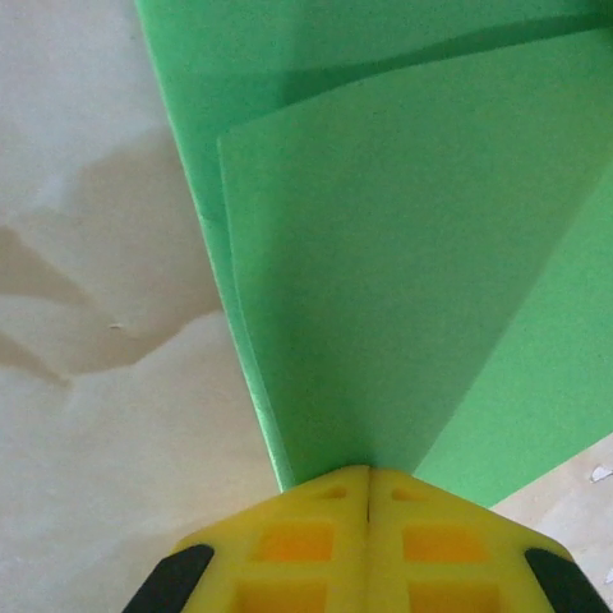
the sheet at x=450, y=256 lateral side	right
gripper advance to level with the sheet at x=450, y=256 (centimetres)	1
